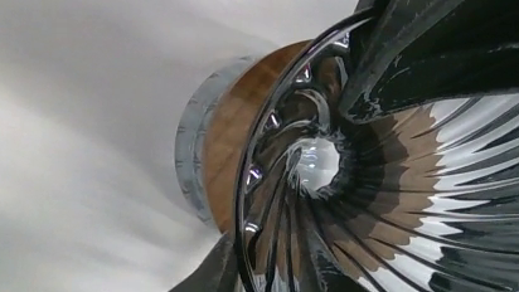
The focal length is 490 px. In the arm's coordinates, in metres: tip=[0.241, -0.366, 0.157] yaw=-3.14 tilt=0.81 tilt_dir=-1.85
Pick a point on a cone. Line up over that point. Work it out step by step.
Cone: at (425, 204)
Going straight down, the gripper lands at: (205, 186)
Offset right in the image ≈ 0.068 m
Offset up in the image ≈ 0.005 m (measured in the arm's xy plane; from this camera angle, the point appears below the landing spot)
Image right, in the arm's axes = (cos(yaw), sin(yaw)) = (cos(-3.14), sin(-3.14)) = (-1.000, -0.002)
Image up, in the arm's axes = (-sin(yaw), cos(yaw)) = (0.002, -1.000)
Move = offset right × image right + offset up × image up = 0.068 × (-1.000, -0.002) + 0.005 × (0.002, -1.000) = (-0.068, -0.005) m
Target = tip + move = (0.241, -0.366) + (-0.068, -0.005) = (0.173, -0.371) m
Distance to move = √((-0.068)² + (-0.005)²) = 0.068 m
Lined up to begin with (within 0.02 m)? 0.068 ≥ 0.02, so no
